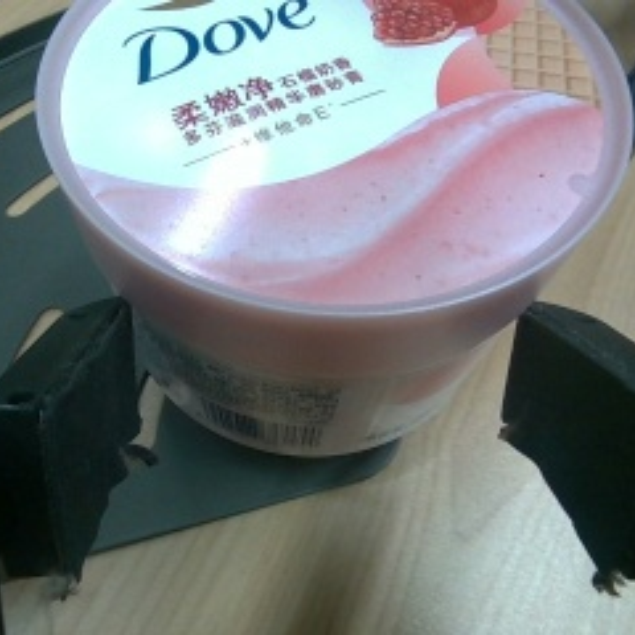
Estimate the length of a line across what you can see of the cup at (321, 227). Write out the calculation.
Real span ~ 6.5 cm
Edges: (80, 227), (588, 227)
Span in pixels = 588 - 80 = 508 px
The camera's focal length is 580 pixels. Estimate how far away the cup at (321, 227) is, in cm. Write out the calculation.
Distance from the camera = focal length * real span / span in pixels = 580 * 6.5 / 508 = 7.4 cm
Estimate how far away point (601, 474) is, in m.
0.073
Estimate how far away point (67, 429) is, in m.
0.071
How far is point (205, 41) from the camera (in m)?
0.086
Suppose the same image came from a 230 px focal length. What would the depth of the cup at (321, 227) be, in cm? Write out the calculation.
Distance from the camera = focal length * real span / span in pixels = 230 * 6.5 / 508 = 2.9 cm
